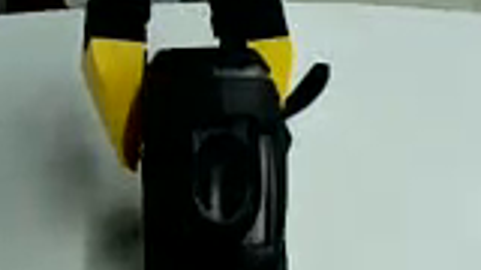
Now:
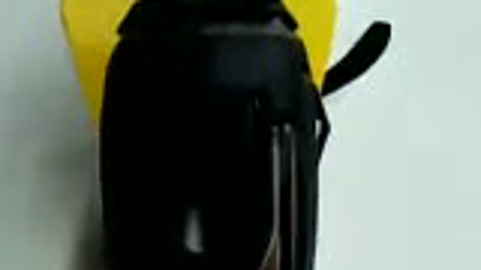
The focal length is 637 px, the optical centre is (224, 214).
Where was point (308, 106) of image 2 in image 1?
[279, 131]
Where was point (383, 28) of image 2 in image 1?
[323, 68]
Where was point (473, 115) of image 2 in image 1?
[398, 137]
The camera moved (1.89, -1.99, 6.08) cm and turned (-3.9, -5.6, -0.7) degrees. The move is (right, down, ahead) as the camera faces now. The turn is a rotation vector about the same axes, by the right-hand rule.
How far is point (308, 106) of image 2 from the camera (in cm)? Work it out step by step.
Same point in image 1: (279, 131)
Lens distortion: small
With the camera's turn undone = (279, 131) rotated by (3.9, 5.6, 0.7) degrees = (345, 86)
Disparity in x = 345 - 308 = 37 px
Pixels from centre = 345 - 224 = 121 px
Depth = (focal length * move right - pixels from centre * move ahead) / disparity = (637 * 1.89 - 121 * 6.08) / 37 = (1203.93 - 735.68) / 37 = 468.25 / 37 = 12.7 cm
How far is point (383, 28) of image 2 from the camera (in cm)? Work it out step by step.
Same point in image 1: (323, 68)
Lens distortion: too large to triangulate
Depth ~ 34.1 cm
